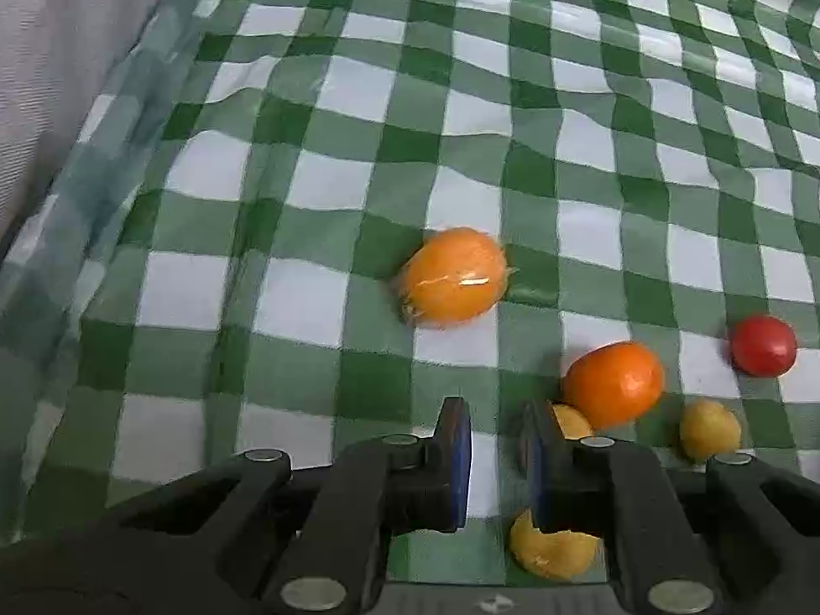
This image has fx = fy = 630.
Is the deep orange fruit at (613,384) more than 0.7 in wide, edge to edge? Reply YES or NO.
YES.
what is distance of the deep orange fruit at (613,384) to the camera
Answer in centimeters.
22.3
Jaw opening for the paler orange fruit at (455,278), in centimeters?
4.2
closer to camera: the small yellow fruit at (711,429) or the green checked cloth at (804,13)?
small yellow fruit
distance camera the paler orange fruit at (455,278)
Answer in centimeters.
23.0
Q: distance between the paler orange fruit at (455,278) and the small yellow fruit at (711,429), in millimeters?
121
